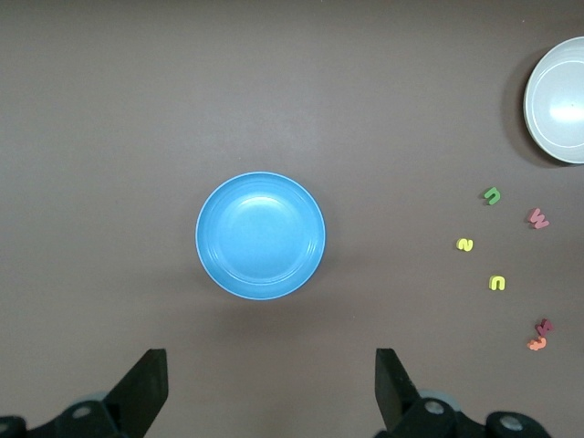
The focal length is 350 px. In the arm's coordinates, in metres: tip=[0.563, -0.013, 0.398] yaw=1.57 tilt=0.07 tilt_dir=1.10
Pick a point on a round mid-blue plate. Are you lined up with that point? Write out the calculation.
Round mid-blue plate: at (260, 236)
Where the gripper would land: (272, 232)
Gap right in the image: about -0.020 m
Gap up in the image: about -0.007 m
Image right, in the arm's axes = (cos(yaw), sin(yaw)) = (cos(1.57), sin(1.57)) = (0.001, 1.000)
Image up, in the arm's axes = (-sin(yaw), cos(yaw)) = (-1.000, 0.001)
Move = gap right * image right + gap up * image up = -0.020 * (0.001, 1.000) + (-0.007) * (-1.000, 0.001) = (0.007, -0.020) m
Target = tip + move = (0.563, -0.013) + (0.007, -0.020) = (0.570, -0.033) m
Distance to move = sqrt(0.007^2 + (-0.020)^2) = 0.021 m
Lined up (within 0.02 m)? 0.021 >= 0.02, so no
